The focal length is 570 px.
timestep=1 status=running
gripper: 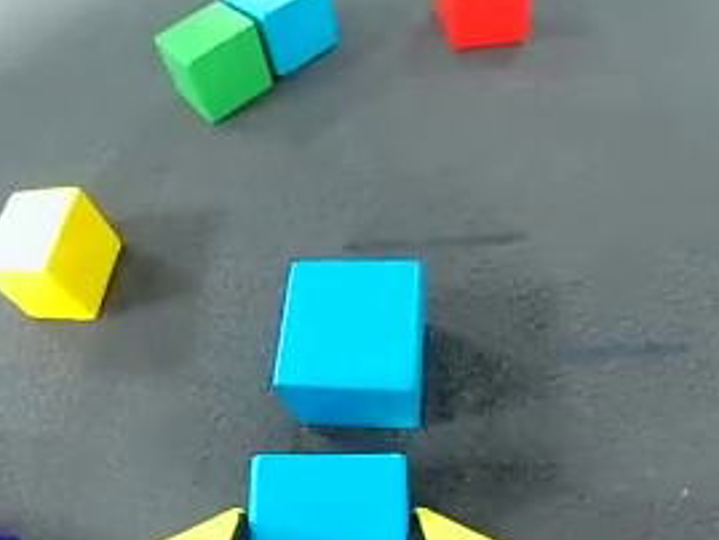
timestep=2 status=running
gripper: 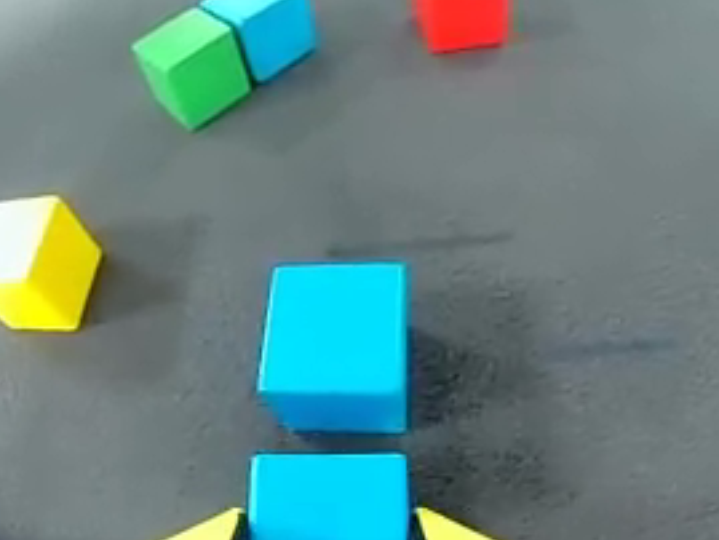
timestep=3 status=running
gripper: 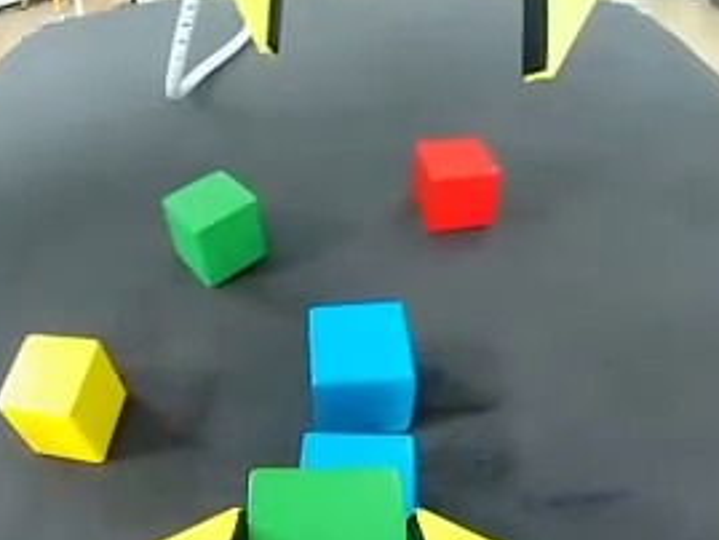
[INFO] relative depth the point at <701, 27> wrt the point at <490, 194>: 105.7 in.
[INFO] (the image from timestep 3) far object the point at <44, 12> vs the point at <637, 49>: The point at <44, 12>.
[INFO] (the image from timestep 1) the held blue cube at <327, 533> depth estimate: 3.7 in.
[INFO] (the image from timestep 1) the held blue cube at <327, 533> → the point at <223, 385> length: 2.5 in.
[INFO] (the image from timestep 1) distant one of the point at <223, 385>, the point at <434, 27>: The point at <434, 27>.
